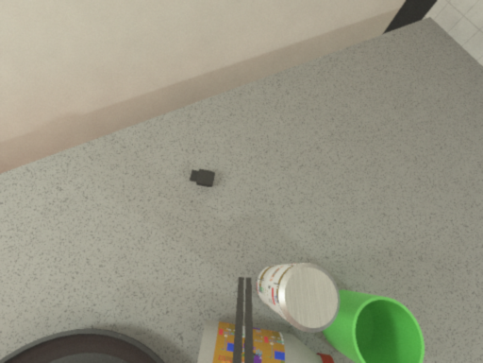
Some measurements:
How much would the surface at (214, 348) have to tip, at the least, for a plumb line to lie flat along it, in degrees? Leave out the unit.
70
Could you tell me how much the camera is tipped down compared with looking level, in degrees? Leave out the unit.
69
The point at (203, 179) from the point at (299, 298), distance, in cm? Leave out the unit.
21
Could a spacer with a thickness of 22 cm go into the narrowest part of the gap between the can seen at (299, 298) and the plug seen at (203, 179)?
No
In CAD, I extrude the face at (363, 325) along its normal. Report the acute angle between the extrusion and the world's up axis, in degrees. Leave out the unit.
0
